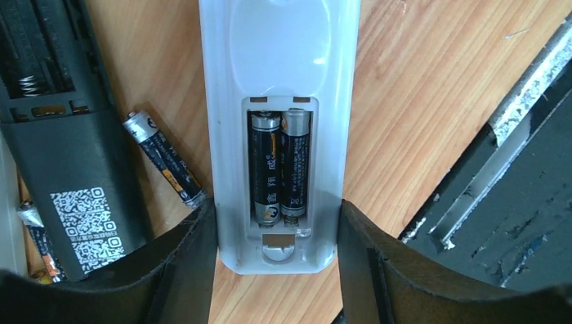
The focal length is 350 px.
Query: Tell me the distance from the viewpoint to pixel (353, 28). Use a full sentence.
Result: Pixel (353, 28) lies at roughly 10.5 centimeters from the camera.
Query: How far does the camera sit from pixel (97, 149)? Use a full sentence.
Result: The camera is separated from pixel (97, 149) by 12.2 centimeters.
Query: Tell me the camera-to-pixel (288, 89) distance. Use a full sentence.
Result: The distance between the lens and pixel (288, 89) is 10.8 centimeters.
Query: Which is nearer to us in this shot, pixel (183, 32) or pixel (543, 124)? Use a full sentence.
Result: Between pixel (183, 32) and pixel (543, 124), the one closer to the camera is pixel (183, 32).
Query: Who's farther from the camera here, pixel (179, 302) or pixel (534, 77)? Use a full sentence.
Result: Of the pair pixel (179, 302) and pixel (534, 77), the one farther out is pixel (534, 77).
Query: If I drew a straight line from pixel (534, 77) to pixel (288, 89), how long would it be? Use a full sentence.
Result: The actual distance between pixel (534, 77) and pixel (288, 89) is close to 10.8 centimeters.
